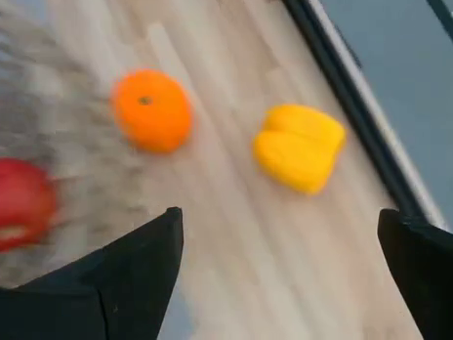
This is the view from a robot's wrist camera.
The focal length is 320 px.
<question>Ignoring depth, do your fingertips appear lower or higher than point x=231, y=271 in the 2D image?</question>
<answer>Higher</answer>
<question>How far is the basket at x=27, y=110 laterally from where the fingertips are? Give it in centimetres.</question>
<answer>Left: 23.3 centimetres</answer>
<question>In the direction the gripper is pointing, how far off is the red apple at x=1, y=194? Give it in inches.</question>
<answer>About 4.9 inches</answer>
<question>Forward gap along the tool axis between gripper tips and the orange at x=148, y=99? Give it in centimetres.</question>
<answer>About 18.9 centimetres</answer>
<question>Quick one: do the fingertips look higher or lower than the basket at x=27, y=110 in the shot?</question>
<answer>Lower</answer>
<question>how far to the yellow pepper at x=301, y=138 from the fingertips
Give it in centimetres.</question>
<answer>About 17.2 centimetres</answer>
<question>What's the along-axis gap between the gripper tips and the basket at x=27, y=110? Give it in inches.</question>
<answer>About 8.2 inches</answer>
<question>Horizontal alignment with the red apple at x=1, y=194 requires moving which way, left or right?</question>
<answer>Left</answer>
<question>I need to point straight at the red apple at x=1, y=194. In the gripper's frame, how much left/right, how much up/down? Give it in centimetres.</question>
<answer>Left: 20.8 centimetres; down: 5.1 centimetres</answer>
